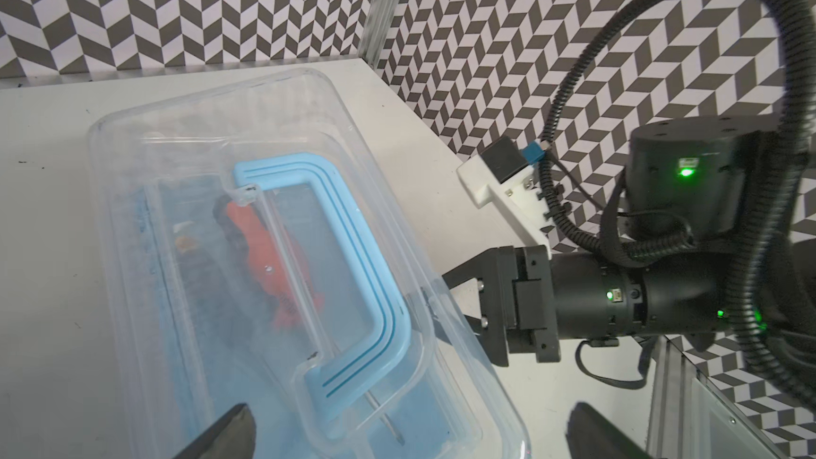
Find the blue handle and give the pixel.
Answer: (358, 271)
